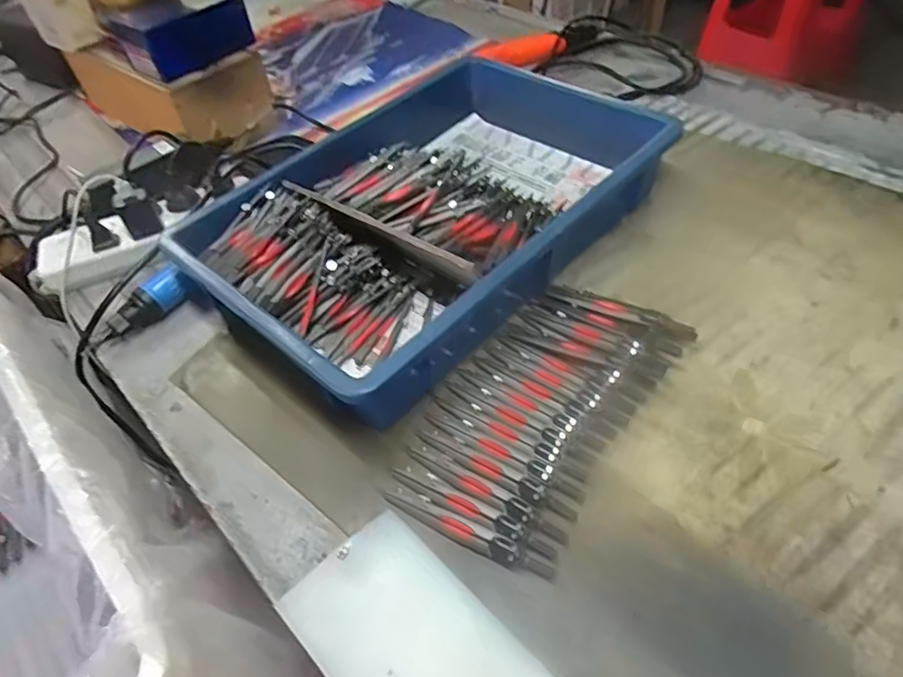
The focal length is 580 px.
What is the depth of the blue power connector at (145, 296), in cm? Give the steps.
Edge pixels: (113, 335), (184, 273)
Real span ≈ 8.9 cm
Span in pixels = sqrt((184 - 113)^2 + (335 - 273)^2) = 94 px
Distance = focal length * real span / span in pixels = 580 * 8.9 / 94 = 54.9 cm
